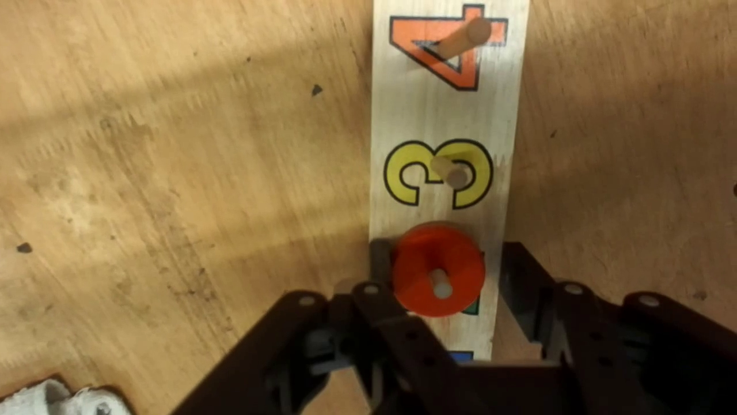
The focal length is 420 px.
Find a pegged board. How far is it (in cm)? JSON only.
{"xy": [444, 104], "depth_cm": 16.1}
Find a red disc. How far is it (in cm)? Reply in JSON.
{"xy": [436, 246], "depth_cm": 16.0}
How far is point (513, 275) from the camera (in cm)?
15.4
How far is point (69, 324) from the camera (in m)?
0.190
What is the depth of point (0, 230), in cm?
17.9
